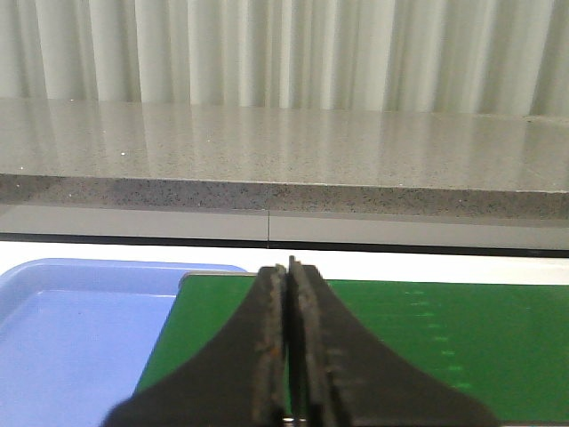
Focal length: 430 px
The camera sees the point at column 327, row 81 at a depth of 107 cm.
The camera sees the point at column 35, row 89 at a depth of 112 cm.
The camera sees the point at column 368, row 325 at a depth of 34 cm.
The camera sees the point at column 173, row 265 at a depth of 48 cm.
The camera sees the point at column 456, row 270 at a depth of 56 cm.
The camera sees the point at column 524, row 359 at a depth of 30 cm.
